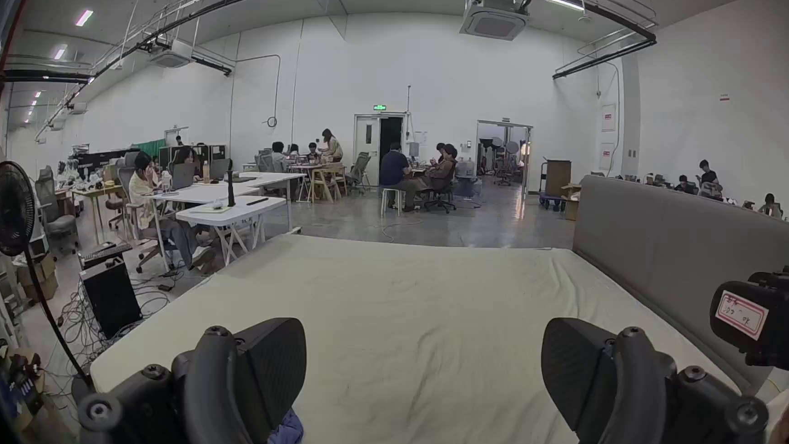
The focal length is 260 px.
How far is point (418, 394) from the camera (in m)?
0.520
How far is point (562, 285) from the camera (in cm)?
107.3
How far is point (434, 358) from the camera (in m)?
0.656
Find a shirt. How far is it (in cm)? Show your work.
Location: (394, 161)
Opposite edges: (389, 186), (397, 151)
Apparent span = √((397 − 389)² + (186 − 151)²) = 36 px
Real span ≈ 58.2 cm
Distance from the camera = focal length × real span ÷ apparent span = 260 × 58.2 ÷ 36 = 420.3 cm
